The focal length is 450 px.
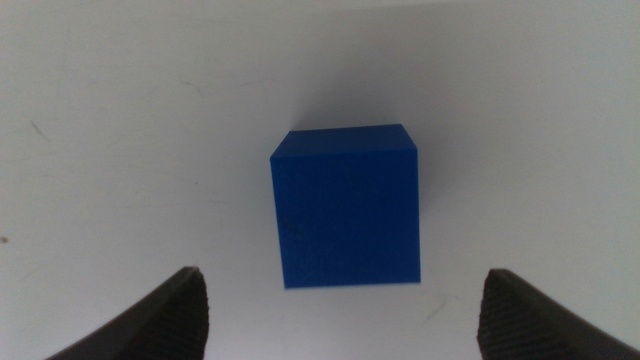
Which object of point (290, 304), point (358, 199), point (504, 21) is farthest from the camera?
point (290, 304)

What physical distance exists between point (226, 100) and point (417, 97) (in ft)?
0.262

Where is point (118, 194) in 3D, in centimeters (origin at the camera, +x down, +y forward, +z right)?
(0.5, 20.4, -8.7)

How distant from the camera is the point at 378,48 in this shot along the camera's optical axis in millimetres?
183

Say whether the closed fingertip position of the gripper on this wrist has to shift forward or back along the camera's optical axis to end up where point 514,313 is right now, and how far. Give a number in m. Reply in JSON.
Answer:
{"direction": "back", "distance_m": 0.020}

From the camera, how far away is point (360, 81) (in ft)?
0.611

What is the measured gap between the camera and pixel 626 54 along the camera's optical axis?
0.179m

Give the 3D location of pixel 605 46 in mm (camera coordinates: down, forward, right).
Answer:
(-54, 179, 116)

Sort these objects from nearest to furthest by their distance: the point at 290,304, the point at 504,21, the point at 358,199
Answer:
the point at 358,199 < the point at 504,21 < the point at 290,304

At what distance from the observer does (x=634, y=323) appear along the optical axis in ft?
0.671

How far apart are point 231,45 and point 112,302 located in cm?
13.3

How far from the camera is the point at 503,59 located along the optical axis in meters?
0.182

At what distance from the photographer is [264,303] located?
0.213 meters

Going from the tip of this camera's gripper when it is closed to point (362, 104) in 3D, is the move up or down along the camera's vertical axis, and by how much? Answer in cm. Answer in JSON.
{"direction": "up", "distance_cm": 6.5}

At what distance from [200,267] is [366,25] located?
13.0 centimetres

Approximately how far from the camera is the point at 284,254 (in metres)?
0.156

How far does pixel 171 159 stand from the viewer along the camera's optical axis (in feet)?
0.652

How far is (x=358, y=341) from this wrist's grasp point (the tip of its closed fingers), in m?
0.107

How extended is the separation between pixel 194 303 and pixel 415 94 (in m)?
0.123

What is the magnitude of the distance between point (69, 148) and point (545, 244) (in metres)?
0.213

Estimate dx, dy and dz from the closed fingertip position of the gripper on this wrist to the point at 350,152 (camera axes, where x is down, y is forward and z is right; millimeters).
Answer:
(-42, 27, 5)

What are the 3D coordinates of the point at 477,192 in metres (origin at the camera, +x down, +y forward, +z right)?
(0.004, 0.195, 0.071)

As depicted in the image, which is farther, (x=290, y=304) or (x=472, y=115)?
(x=290, y=304)

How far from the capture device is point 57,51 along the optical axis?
190 mm

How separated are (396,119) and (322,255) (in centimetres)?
6.9

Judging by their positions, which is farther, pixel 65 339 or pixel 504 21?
pixel 65 339
